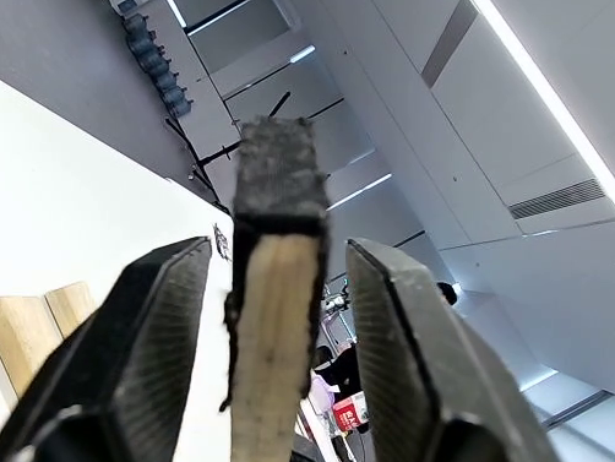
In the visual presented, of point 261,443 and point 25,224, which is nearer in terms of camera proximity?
point 261,443

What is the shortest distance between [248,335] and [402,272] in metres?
0.033

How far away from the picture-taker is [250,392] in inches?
3.03

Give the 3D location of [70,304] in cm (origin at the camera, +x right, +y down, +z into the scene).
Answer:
(-20.6, 6.4, 31.2)

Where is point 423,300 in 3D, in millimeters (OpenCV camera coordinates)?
(21, 13, 69)

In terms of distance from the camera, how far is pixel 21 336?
0.246 meters

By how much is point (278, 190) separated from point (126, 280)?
3.4cm

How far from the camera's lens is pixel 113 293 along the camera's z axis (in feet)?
0.221

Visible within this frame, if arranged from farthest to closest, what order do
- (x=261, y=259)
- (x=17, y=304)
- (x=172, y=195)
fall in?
(x=172, y=195), (x=17, y=304), (x=261, y=259)

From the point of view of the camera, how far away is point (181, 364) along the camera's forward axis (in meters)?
0.080

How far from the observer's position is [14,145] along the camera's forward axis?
1.249 feet

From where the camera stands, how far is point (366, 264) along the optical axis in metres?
0.082

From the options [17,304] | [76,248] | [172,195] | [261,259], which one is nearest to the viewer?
[261,259]

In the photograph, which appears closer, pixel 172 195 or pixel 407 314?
pixel 407 314

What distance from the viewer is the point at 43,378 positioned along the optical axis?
0.177ft

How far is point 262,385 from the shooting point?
7.7 centimetres

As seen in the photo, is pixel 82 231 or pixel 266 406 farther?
pixel 82 231

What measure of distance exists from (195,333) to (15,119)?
0.463m

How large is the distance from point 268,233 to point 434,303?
33mm

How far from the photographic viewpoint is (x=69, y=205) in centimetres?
42.4

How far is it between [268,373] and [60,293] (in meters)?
0.316

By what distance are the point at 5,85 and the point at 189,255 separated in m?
0.495

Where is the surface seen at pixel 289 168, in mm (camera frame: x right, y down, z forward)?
(-4, -13, 75)
